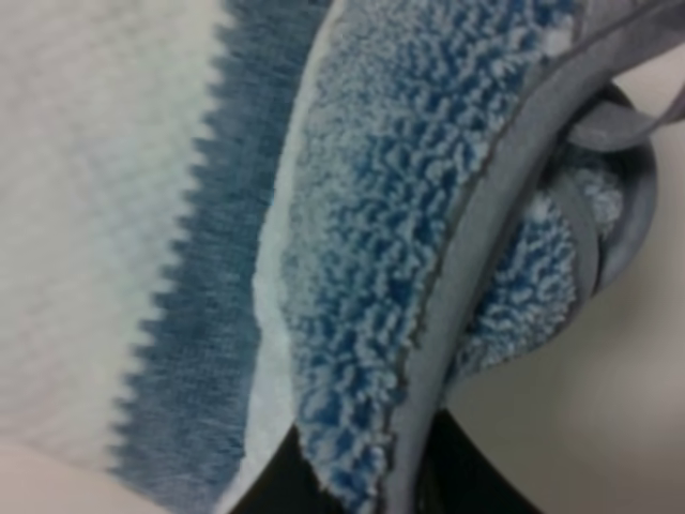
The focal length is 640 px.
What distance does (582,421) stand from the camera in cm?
23.1

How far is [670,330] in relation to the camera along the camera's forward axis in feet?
0.753

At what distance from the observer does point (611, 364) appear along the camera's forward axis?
23.0 cm

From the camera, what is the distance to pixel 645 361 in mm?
230

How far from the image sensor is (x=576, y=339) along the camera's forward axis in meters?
0.229

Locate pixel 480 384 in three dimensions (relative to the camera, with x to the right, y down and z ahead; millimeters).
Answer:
(50, 44, 230)

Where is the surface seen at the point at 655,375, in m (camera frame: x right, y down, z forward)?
(0.112, 0.040, 0.231)

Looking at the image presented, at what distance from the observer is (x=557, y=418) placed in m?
0.231

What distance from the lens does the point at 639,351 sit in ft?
0.754

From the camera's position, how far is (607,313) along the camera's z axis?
22.8 cm

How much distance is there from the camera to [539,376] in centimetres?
23.0

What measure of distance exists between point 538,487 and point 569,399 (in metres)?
0.034

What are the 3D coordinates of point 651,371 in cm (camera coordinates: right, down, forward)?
(11.0, 3.9, 23.0)
